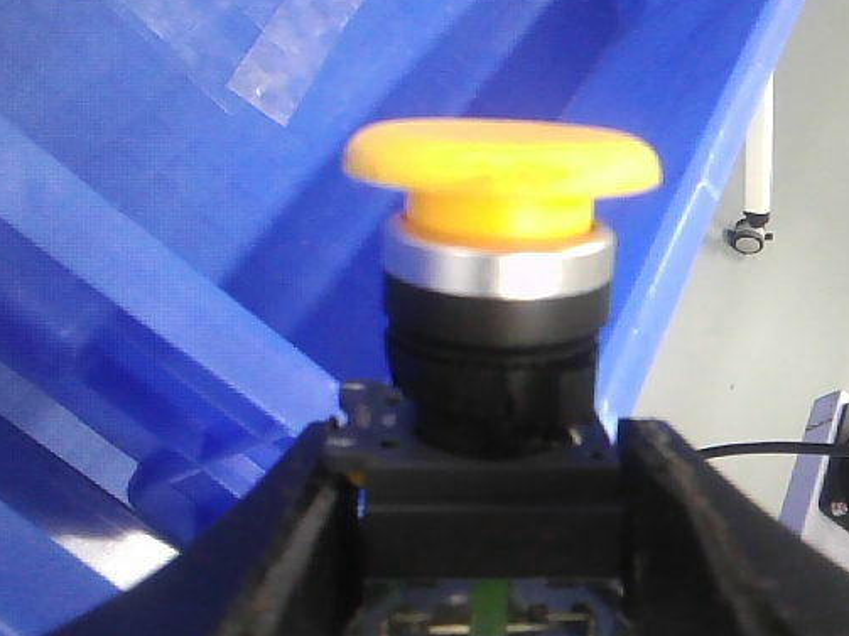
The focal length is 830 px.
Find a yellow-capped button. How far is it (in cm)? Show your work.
Location: (490, 183)
Opposite edges: (373, 182), (659, 182)
Size in the image = 659 - 373 = 286 px
Physical size: about 3.6 cm
Depth = focal length * physical size / size in the image = 830 * 3.6 / 286 = 10.4 cm
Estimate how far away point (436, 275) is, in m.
0.102
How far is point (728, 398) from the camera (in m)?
1.529
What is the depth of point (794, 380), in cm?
162.3
